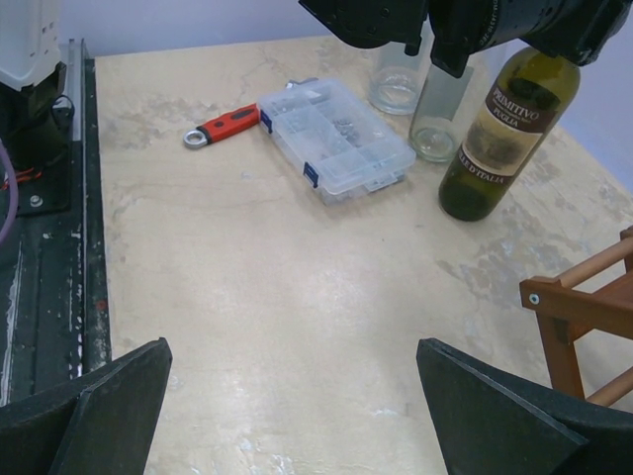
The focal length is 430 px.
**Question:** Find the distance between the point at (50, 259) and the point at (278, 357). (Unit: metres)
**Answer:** 0.271 metres

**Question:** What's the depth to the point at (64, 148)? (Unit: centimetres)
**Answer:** 53.6 centimetres

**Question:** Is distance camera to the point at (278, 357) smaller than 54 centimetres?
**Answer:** yes

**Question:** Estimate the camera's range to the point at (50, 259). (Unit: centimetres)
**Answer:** 45.3 centimetres

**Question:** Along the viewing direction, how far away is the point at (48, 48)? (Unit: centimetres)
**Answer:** 41.6 centimetres

